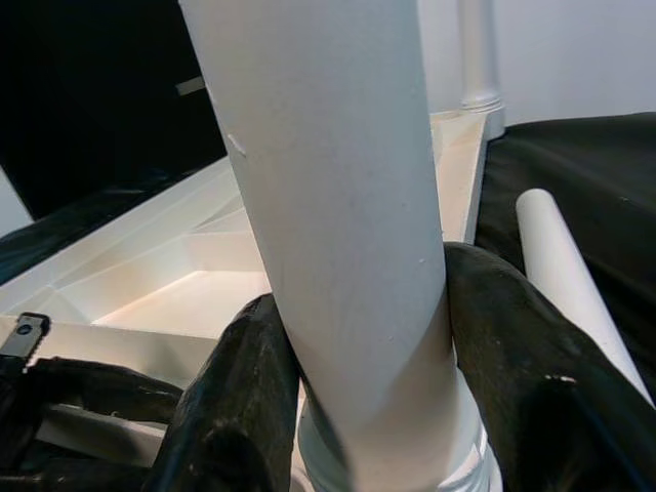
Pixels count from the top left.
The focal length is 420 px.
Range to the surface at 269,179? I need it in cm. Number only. 6
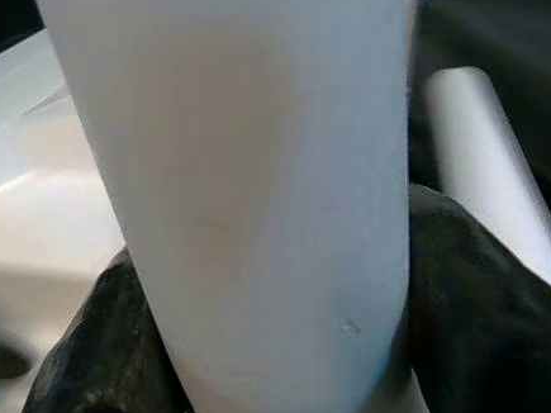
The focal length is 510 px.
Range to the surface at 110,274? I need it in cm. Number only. 7
